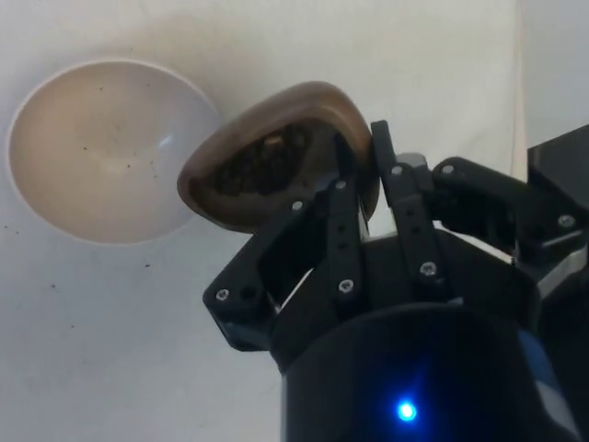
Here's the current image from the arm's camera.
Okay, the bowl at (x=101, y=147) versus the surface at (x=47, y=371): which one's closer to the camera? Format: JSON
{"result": "bowl at (x=101, y=147)"}

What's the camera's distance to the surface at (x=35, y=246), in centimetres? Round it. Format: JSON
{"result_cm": 39}

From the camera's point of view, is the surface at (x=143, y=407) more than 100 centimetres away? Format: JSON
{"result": false}

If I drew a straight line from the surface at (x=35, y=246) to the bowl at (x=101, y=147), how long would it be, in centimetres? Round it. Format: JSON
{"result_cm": 9}

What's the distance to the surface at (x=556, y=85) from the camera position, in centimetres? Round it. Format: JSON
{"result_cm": 47}

